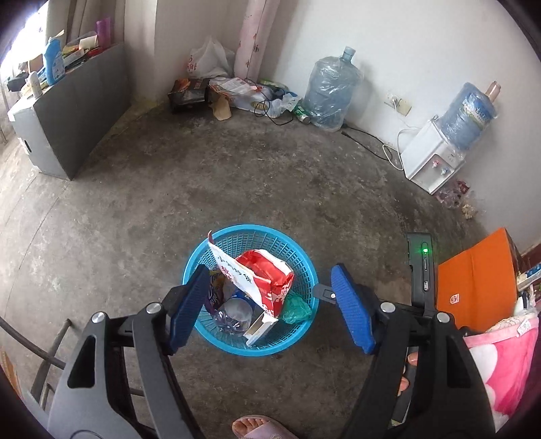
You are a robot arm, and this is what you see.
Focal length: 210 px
1. Estimate depth: the spot at (280, 40). Reply in plain English.
Looking through the camera, the spot at (280, 40) is about 91.9 cm away.
2. How far into the scene is the spot at (236, 250), counting from the camera? Reply in plain English.
The camera's distance to the spot at (236, 250) comes out to 45.5 cm.
3. How distant is the spot at (236, 250) from the spot at (134, 229)? Reply in plain English.
The real-world distance between the spot at (134, 229) and the spot at (236, 250) is approximately 36.5 cm.
4. What distance is the spot at (425, 149) from the camera at? Reply in plain English.
The distance from the camera to the spot at (425, 149) is 92.2 cm.
5. What is the Euclidean distance between the spot at (425, 149) and the spot at (280, 40)? Reply in plain English.
The vector from the spot at (425, 149) to the spot at (280, 40) has a length of 107.3 cm.
